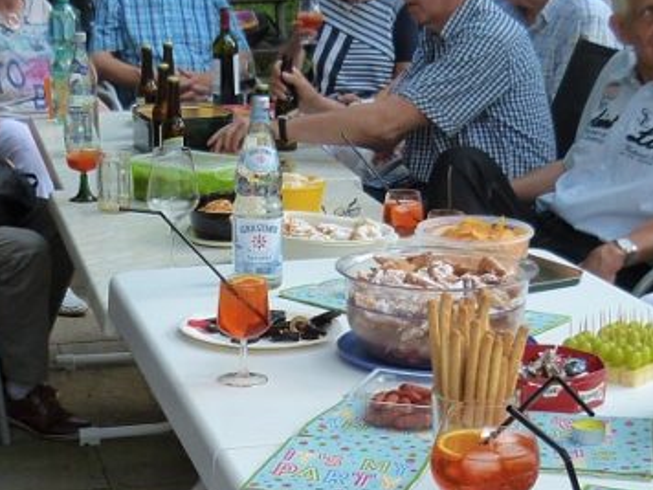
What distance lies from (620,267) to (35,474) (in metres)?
1.57

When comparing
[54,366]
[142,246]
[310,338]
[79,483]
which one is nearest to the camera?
[310,338]

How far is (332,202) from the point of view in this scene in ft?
11.3

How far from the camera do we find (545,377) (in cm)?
190

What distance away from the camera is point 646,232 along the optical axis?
11.7 ft

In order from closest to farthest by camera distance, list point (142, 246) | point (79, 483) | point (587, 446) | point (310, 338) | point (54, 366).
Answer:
point (587, 446) → point (310, 338) → point (142, 246) → point (79, 483) → point (54, 366)

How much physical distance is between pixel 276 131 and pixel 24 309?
0.87 m

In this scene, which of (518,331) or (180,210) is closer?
(518,331)

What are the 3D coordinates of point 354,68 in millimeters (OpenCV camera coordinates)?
(106, -664, 5582)

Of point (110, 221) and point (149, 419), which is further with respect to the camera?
point (149, 419)

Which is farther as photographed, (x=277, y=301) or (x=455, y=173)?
(x=455, y=173)

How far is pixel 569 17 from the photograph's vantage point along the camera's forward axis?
507 cm

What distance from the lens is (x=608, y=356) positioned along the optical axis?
6.65 ft

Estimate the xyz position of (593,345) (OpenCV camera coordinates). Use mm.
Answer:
(376, 143, 2059)

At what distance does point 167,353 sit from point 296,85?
2.59 meters

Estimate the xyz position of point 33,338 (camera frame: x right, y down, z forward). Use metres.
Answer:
(-0.82, 0.26, 4.06)

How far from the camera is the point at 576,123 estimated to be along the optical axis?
14.6 ft

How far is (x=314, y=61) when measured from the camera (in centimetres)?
569

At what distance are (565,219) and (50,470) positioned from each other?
4.94 feet

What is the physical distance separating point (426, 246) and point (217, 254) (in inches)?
20.0

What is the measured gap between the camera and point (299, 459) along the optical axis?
5.69ft

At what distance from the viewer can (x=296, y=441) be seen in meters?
1.80

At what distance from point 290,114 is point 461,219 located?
1805 millimetres
